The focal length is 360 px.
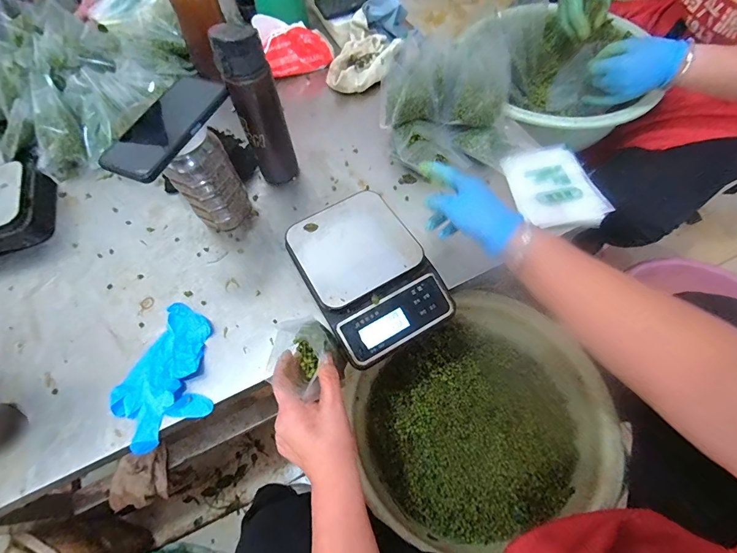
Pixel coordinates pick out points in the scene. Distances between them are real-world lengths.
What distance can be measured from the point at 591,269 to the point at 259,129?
1.496 ft

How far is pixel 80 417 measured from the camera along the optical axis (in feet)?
1.462

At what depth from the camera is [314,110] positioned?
70.4 cm

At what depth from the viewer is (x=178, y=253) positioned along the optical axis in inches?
21.75

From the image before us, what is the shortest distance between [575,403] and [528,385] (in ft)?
0.227

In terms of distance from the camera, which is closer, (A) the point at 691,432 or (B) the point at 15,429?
(A) the point at 691,432

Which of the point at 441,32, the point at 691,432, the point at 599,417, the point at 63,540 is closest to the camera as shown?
the point at 691,432

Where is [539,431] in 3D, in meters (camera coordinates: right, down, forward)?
(0.256, 0.231, 0.540)

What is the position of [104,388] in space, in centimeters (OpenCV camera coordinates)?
(-33.7, 14.3, 46.2)

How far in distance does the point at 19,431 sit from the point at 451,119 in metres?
0.744

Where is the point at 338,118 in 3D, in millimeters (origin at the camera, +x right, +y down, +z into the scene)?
(-57, -299, 685)

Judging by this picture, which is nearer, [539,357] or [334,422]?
[334,422]

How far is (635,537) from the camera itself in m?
0.389

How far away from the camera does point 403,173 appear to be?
0.595 meters

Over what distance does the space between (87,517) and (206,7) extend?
934 mm

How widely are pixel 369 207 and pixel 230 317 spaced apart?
9.55 inches

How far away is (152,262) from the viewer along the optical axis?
548mm

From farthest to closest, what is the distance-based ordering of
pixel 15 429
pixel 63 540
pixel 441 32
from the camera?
1. pixel 441 32
2. pixel 63 540
3. pixel 15 429

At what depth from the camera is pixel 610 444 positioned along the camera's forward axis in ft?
1.612

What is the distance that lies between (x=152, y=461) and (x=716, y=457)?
73.7 centimetres

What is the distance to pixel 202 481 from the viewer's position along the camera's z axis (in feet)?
2.504

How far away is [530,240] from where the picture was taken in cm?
36.7

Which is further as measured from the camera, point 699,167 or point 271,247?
point 699,167
